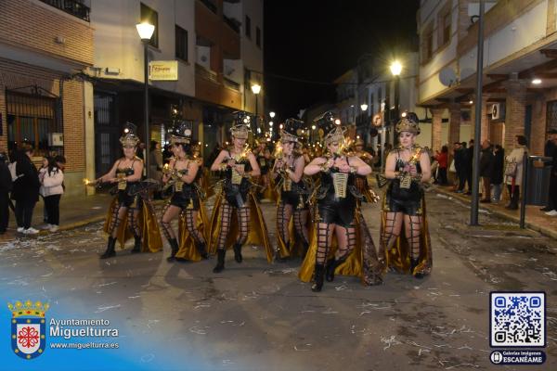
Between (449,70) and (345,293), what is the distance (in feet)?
52.3

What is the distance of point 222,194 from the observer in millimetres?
7117

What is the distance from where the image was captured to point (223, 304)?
5.46 metres

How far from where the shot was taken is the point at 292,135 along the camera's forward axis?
707 centimetres

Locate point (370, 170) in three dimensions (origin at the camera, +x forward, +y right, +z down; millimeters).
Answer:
(5957, 1084, -180)

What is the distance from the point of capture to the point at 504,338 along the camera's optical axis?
4.00 m

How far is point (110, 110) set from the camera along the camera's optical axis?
19812 millimetres

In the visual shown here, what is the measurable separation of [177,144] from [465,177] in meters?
13.6

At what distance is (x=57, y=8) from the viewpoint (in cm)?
1420

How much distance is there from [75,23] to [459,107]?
1706 cm

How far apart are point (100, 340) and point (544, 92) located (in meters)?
19.2

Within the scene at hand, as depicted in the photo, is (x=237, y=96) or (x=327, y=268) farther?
(x=237, y=96)

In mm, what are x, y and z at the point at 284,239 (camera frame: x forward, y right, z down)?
(7594, 90, 812)

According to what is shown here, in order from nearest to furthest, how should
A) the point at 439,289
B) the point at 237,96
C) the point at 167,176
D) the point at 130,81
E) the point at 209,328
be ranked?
the point at 209,328 → the point at 439,289 → the point at 167,176 → the point at 130,81 → the point at 237,96

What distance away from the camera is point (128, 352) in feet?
13.8

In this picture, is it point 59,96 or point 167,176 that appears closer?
point 167,176

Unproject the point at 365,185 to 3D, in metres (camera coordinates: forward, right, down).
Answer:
(10.44, 1.78, 0.01)

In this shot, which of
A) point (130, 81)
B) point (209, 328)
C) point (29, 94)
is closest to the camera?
point (209, 328)

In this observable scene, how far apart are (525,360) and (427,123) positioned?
30.1m

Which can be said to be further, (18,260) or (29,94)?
(29,94)

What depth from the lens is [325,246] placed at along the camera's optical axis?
5906 mm

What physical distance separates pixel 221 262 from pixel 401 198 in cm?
254

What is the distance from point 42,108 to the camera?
14.7 m
